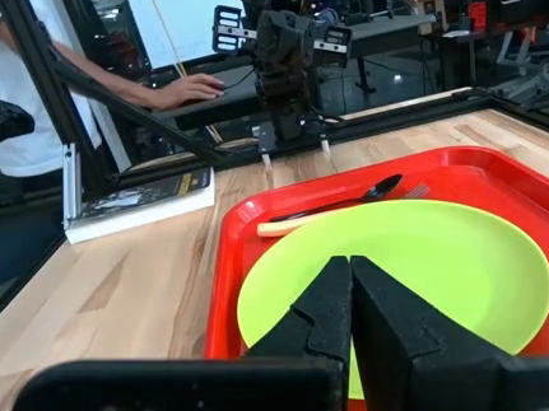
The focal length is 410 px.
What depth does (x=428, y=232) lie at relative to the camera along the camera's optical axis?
39.5 cm

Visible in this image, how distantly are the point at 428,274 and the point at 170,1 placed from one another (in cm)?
307.7

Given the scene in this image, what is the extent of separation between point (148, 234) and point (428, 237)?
1.226 feet

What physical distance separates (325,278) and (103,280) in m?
0.465

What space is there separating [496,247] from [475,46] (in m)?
2.756

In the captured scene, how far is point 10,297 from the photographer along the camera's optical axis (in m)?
0.520

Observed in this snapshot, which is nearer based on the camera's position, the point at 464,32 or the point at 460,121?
the point at 460,121

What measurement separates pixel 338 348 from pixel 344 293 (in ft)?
0.068

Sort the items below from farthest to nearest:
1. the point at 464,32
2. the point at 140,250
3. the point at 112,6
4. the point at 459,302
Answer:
the point at 112,6 → the point at 464,32 → the point at 140,250 → the point at 459,302

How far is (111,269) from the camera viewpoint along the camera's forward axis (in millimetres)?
521

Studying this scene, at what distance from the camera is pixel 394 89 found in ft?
11.350

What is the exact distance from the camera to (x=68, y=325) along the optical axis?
0.433 metres

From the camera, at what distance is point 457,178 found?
50.1 centimetres

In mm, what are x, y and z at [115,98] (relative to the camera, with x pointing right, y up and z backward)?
(-261, 177, -706)

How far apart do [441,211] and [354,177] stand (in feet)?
0.529

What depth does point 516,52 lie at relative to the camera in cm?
327.3

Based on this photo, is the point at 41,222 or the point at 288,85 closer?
the point at 288,85

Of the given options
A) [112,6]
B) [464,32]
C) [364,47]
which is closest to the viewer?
[364,47]

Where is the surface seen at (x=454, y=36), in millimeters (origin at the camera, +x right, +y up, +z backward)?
(1034, 976, -2269)

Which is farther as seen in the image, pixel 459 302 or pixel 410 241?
pixel 410 241

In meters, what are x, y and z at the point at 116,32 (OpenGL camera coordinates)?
(-1.292, 1.430, -3.509)

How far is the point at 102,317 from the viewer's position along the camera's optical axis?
43.1 cm

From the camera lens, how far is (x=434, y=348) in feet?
0.192
